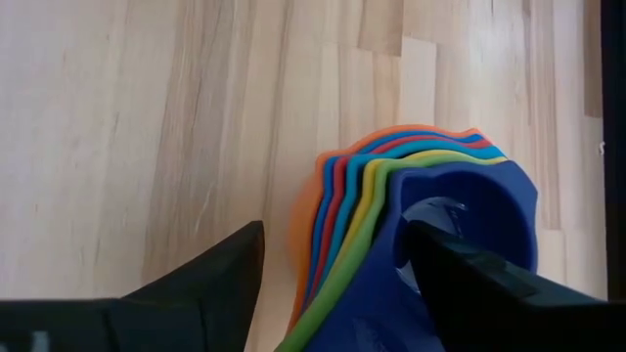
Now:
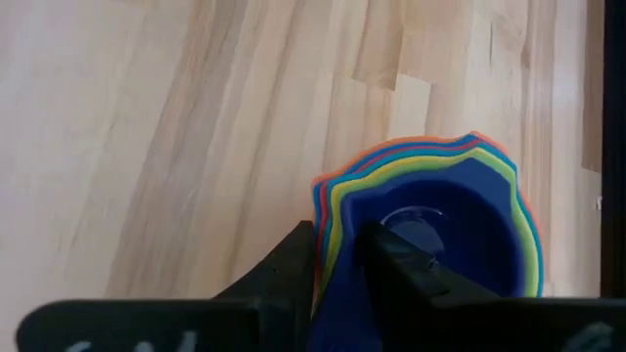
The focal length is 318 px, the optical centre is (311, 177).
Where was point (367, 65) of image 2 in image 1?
[371, 31]
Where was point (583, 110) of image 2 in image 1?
[583, 56]
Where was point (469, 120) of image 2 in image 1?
[476, 80]
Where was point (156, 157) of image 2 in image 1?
[166, 157]
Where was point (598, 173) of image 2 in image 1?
[599, 118]
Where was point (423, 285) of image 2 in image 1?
on the gripper
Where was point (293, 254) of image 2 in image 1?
on the gripper
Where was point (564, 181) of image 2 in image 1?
[569, 130]
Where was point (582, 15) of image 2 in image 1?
out of view
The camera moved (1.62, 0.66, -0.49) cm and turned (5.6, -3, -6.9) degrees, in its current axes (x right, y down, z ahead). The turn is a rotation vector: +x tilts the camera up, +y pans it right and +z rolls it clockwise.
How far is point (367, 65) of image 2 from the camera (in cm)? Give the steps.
In image 1: (371, 31)
Lens distortion: small
Without the rotation = (371, 31) rotated by (-5.6, 3, 6.9) degrees = (401, 74)
Shift in x = 401 - 367 = 34 px
Pixels from centre = 401 - 311 = 90 px
Depth = (focal length × move right - pixels from centre × move ahead) / shift = (318 × 1.62 - 90 × (-0.49)) / 34 = (515.16 - (-44.1)) / 34 = 559.26 / 34 = 16.4 cm
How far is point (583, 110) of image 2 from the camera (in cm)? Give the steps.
In image 1: (583, 56)
Lens distortion: small
Without the rotation = (583, 56) rotated by (-5.6, 3, 6.9) degrees = (616, 120)
Shift in x = 616 - 583 = 33 px
Pixels from centre = 616 - 311 = 305 px
Depth = (focal length × move right - pixels from centre × move ahead) / shift = (318 × 1.62 - 305 × (-0.49)) / 33 = (515.16 - (-149.45)) / 33 = 664.61 / 33 = 20.1 cm
